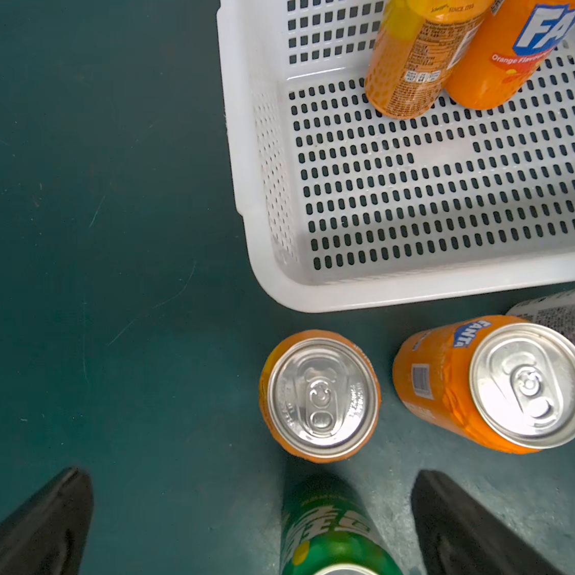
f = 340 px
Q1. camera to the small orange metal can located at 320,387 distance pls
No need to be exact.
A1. About 17 cm

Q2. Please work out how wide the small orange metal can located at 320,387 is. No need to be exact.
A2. About 6 cm

